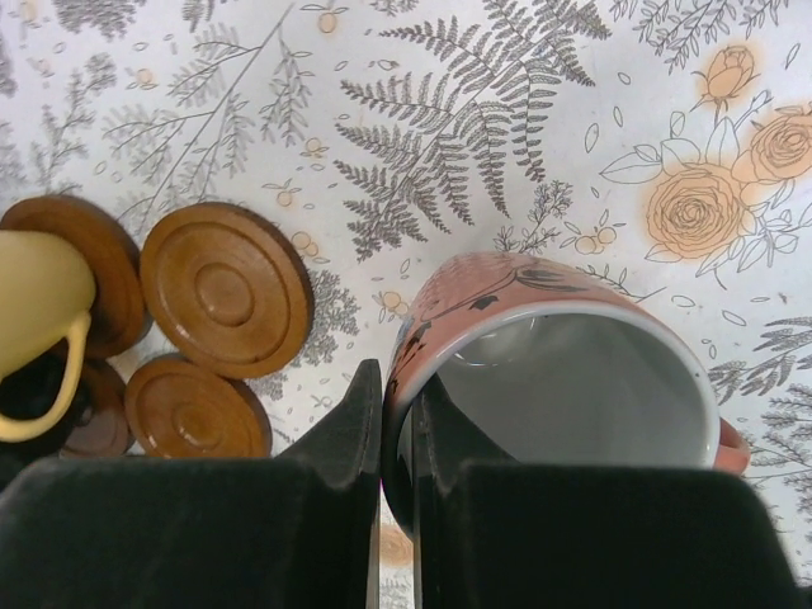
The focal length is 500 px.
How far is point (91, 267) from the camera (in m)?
0.307
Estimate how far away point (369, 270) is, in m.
0.273
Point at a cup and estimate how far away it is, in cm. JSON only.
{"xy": [567, 374], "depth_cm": 18.6}
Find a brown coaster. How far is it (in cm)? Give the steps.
Location: (223, 278)
Edge pixels: (160, 221), (294, 356)
Size in pixels = √((294 − 160)² + (356 − 221)²) = 190 px
True size ≈ 10.8 cm
Distance = focal length × true size ÷ size in pixels = 500 × 10.8 ÷ 190 = 28.4 cm
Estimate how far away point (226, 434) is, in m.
0.340
